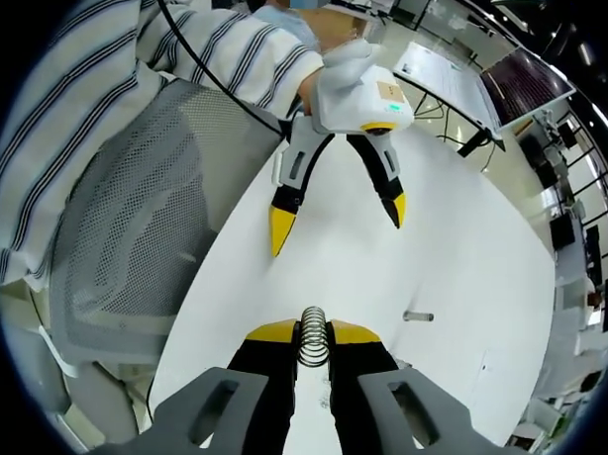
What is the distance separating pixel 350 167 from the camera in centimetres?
33.9

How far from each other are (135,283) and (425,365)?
1.449ft

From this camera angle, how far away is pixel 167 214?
22.9cm

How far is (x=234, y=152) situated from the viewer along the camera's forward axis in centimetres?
29.6

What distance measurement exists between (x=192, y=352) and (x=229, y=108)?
346 millimetres

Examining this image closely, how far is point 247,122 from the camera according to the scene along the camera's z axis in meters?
0.292

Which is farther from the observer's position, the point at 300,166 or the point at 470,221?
the point at 470,221

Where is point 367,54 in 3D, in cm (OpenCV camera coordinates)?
(4.1, -11.6, 9.9)

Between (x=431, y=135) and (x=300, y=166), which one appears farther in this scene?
(x=431, y=135)

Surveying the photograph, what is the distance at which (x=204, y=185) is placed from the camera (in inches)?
10.77

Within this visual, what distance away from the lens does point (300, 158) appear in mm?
180

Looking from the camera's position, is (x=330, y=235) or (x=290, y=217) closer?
(x=290, y=217)

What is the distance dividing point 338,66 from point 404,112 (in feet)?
0.191

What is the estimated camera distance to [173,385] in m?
0.191

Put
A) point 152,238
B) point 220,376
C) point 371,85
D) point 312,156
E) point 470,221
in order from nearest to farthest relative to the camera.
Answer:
point 220,376 < point 371,85 < point 312,156 < point 152,238 < point 470,221

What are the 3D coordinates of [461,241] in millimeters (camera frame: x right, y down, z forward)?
(311, 27, 327)

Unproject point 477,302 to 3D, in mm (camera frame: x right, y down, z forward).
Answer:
(346, 148, 291)

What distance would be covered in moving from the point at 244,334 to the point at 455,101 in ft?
1.755

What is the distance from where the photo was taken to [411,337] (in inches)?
10.18

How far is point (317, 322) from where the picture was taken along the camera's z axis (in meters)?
0.115

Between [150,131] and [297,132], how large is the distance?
6.85 inches

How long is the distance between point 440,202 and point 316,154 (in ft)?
0.999

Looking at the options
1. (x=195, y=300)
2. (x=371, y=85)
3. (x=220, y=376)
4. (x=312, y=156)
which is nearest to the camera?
(x=220, y=376)
